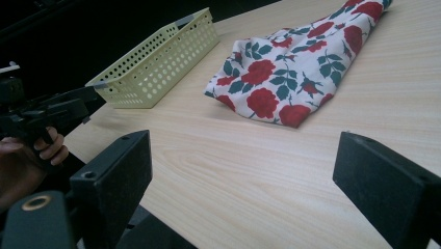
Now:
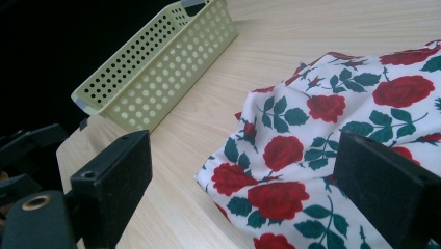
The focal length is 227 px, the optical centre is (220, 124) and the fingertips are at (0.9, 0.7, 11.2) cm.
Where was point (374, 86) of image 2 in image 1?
[307, 33]
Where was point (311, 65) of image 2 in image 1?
[272, 35]
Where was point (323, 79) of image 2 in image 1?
[280, 36]
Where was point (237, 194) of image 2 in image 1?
[235, 80]
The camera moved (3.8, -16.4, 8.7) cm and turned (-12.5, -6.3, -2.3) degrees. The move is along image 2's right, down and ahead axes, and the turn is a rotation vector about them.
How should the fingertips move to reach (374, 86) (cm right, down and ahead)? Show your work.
Match in image 1: (307, 33)
Lens distortion: small
With the camera's turn undone = (307, 33) rotated by (12.5, 6.3, 2.3) degrees = (356, -34)
Disparity in y = -34 - 86 = -120 px
Pixels from centre = -34 - 124 = -158 px
Depth = (focal length × move down - pixels from centre × move ahead) / disparity = (227 × (-16.4) - (-158) × 8.7) / (-120) = (-3722.8 - (-1374.6)) / (-120) = -2348.2 / (-120) = 19.6 cm
Right of the camera ≈ 13.5 cm
Down from the camera ≈ -3.3 cm
Offset = (right, down, depth) - fingertips = (13.5, -3.3, 19.6) - (0.9, 0.7, 11.2) = (12.6, -4.0, 8.4) cm
Between the fingers? no
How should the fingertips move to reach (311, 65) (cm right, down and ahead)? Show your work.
Match in image 1: (272, 35)
Lens distortion: small
With the camera's turn undone = (272, 35) rotated by (12.5, 6.3, 2.3) degrees = (313, -30)
Disparity in y = -30 - 65 = -95 px
Pixels from centre = -30 - 124 = -154 px
Depth = (focal length × move down - pixels from centre × move ahead) / disparity = (227 × (-16.4) - (-154) × 8.7) / (-95) = (-3722.8 - (-1339.8)) / (-95) = -2383 / (-95) = 25.1 cm
Right of the camera = (x - centre x) × depth / focal length = (311 - 220) × 25.1 / 227 = 10.1 cm
Down from the camera = (y - centre y) × depth / focal length = (65 - 124) × 25.1 / 227 = -6.5 cm
Offset = (right, down, depth) - fingertips = (10.1, -6.5, 25.1) - (0.9, 0.7, 11.2) = (9.2, -7.2, 13.9) cm
Between the fingers? no
